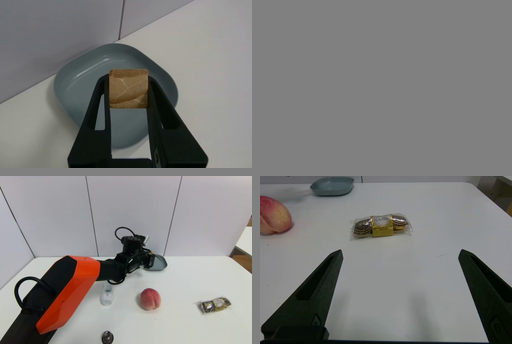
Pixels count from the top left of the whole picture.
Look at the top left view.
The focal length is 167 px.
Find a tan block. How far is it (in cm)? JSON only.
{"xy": [128, 89], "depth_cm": 11.0}
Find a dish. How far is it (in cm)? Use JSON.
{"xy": [86, 93], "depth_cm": 22.0}
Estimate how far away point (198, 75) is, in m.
0.26
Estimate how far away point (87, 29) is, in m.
0.23
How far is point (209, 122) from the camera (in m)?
0.21
